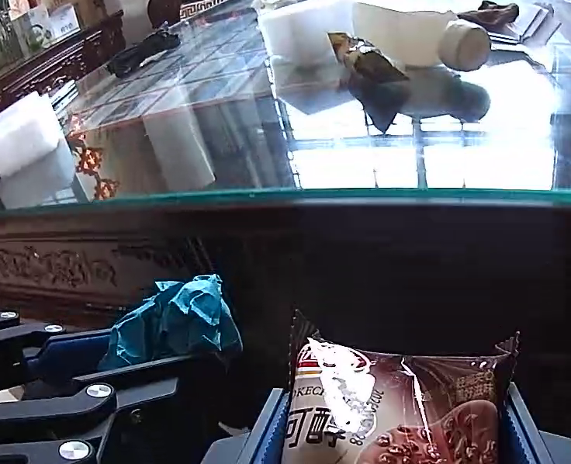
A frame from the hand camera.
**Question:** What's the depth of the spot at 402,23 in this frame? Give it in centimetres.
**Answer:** 34.8 cm

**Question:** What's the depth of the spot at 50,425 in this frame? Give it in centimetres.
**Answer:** 9.8 cm

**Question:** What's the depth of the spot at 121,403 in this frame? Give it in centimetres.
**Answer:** 12.2 cm

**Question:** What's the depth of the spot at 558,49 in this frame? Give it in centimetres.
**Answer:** 36.2 cm

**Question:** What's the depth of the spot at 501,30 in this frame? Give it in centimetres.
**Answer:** 39.3 cm

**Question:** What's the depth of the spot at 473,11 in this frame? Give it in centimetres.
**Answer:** 40.7 cm

